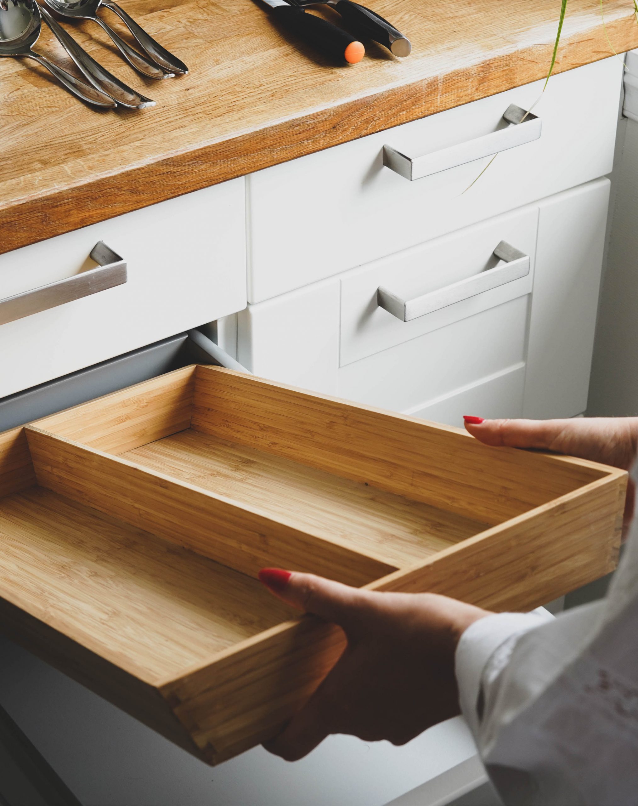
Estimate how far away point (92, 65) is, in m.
1.723
